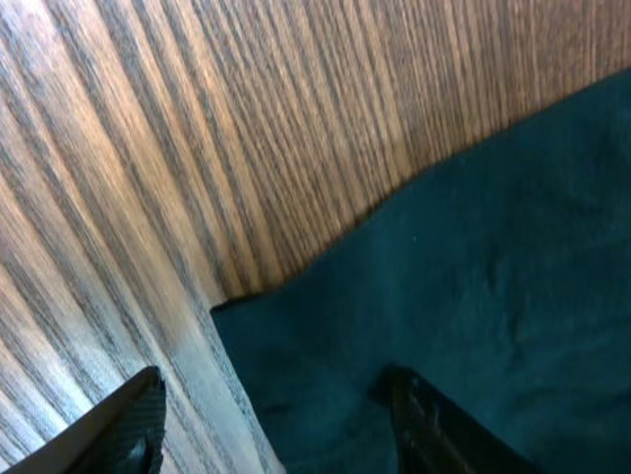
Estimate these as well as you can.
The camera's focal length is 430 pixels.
Looking down the gripper's axis, how far ahead of the tips is the dark cloth at (510,283)? Answer in a sentence.
For the fingertips to be even with the dark cloth at (510,283), the arm must advance 2.8 centimetres.

vertical gripper-frame offset to the dark cloth at (510,283)? Answer in a sentence.
In the tool frame, the up-or-down offset from the tool line to the dark cloth at (510,283) is 1.0 centimetres up.

how far left or right do the fingers have to go to be in line with the dark cloth at (510,283)
Answer in a sentence.
The sideways correction needed to align the end effector with the dark cloth at (510,283) is 6.3 centimetres to the right.

